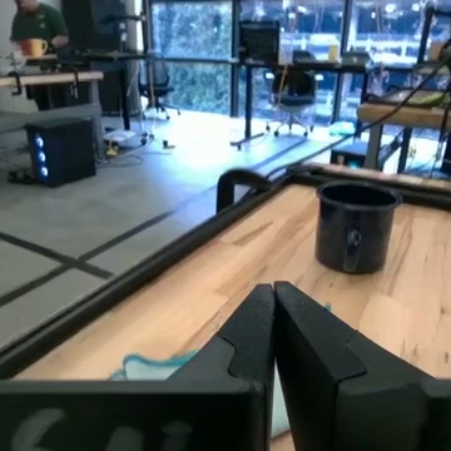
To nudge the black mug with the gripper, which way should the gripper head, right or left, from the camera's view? right
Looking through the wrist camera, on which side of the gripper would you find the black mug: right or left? right
